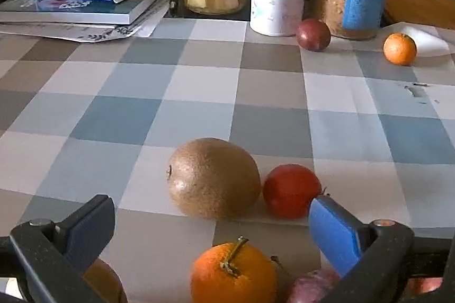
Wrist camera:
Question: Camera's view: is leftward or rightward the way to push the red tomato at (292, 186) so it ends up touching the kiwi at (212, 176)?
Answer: leftward

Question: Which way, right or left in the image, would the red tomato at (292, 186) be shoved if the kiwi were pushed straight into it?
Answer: right

